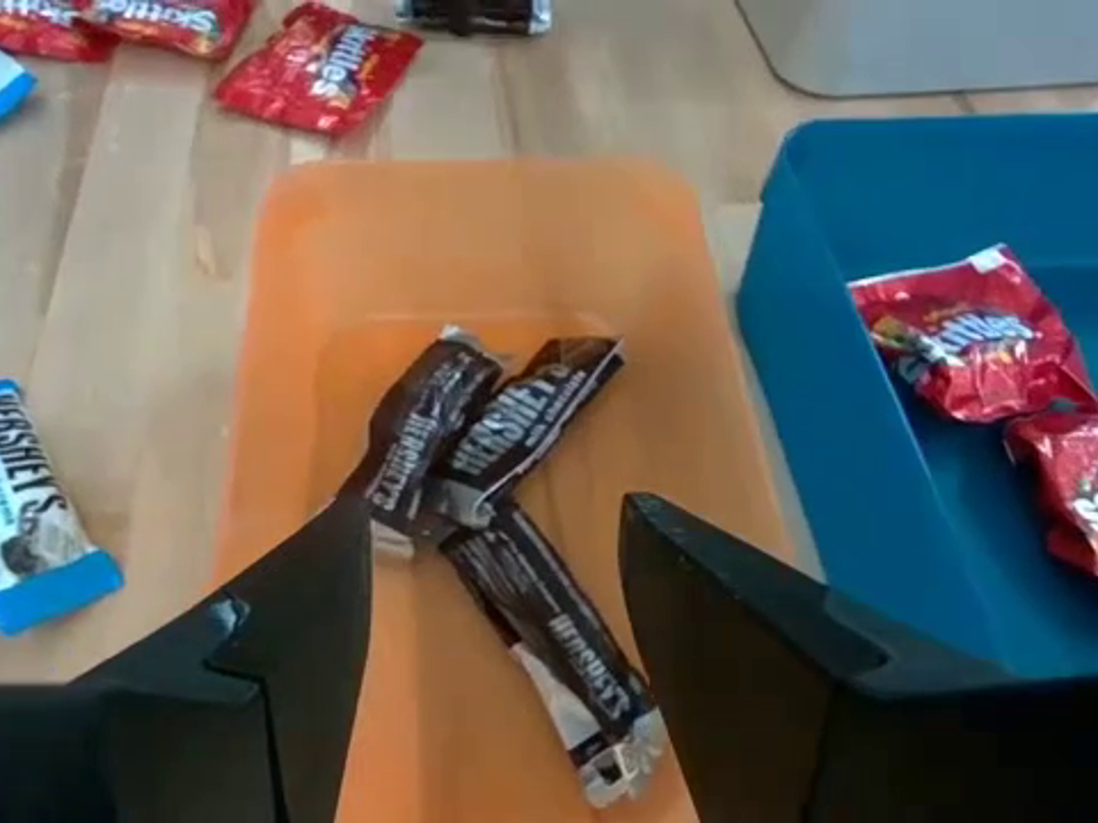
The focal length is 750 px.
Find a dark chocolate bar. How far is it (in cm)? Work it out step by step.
Position in the image: (518, 430)
Opposite edges: (494, 396), (553, 447)
Apparent span = √((553 - 494)² + (447 - 396)²) = 78 px
Real span ≈ 2.5 cm
Distance from the camera = focal length · real span / apparent span = 750 · 2.5 / 78 = 24.0 cm
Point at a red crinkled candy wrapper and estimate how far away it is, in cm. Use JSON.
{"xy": [968, 332], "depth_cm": 25.0}
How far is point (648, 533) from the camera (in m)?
0.095
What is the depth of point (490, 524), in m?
0.219
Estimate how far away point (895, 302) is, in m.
0.264
